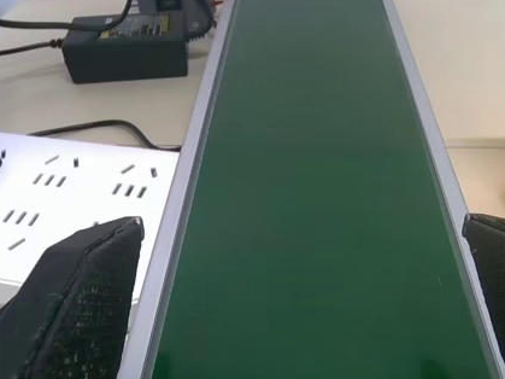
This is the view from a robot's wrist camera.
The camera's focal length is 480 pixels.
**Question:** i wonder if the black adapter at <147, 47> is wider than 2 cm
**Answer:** Yes.

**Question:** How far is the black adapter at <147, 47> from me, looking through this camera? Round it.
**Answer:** ~0.34 m.

